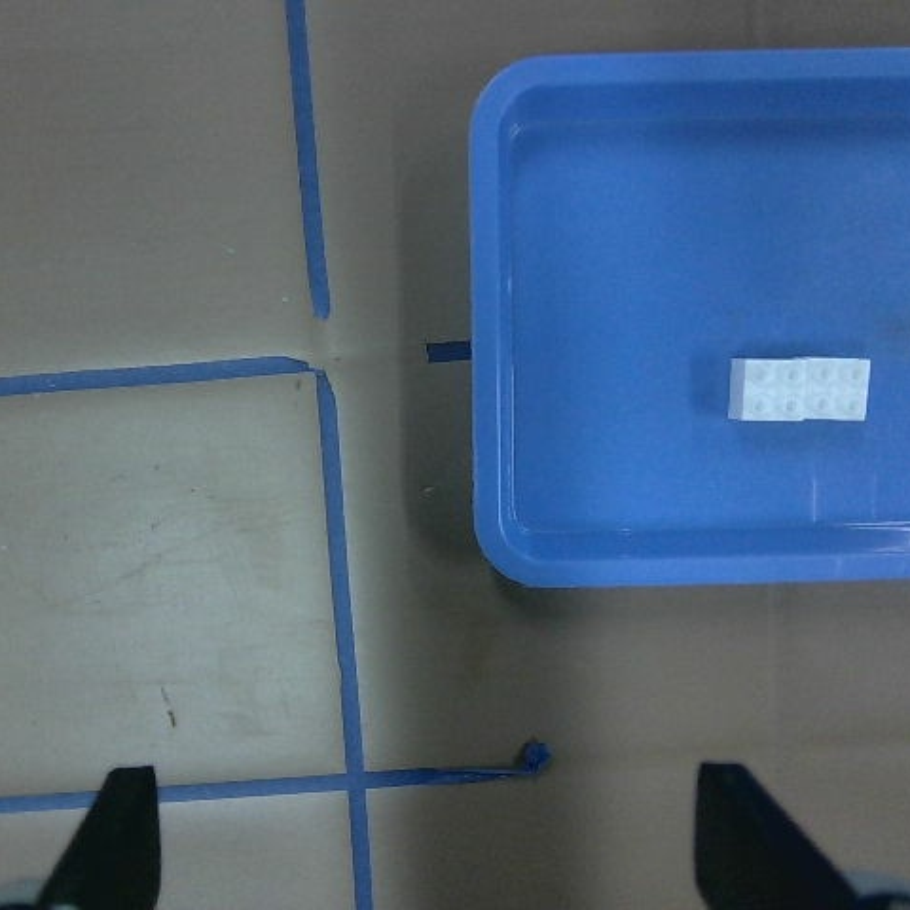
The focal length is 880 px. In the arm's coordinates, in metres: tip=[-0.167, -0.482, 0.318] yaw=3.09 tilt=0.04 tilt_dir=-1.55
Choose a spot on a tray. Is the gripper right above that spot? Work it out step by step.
Tray: pixel (685, 213)
Spot straight below the gripper: (392, 521)
Gap right in the picture ≈ 0.157 m
Gap up in the picture ≈ 0.162 m
Picture right, in the arm's axes = (cos(yaw), sin(yaw)) = (cos(3.09), sin(3.09)) = (-0.999, 0.052)
Picture up, in the arm's axes = (-sin(yaw), cos(yaw)) = (-0.052, -0.999)
Move = gap right × picture right + gap up × picture up = 0.157 × (-0.999, 0.052) + 0.162 × (-0.052, -0.999) = (-0.165, -0.154) m
Goal = tip + move = (-0.167, -0.482) + (-0.165, -0.154) = (-0.332, -0.636) m
Distance to move = √((-0.165)² + (-0.154)²) = 0.226 m
Lined up (within 0.02 m)? 0.226 ≥ 0.02, so no
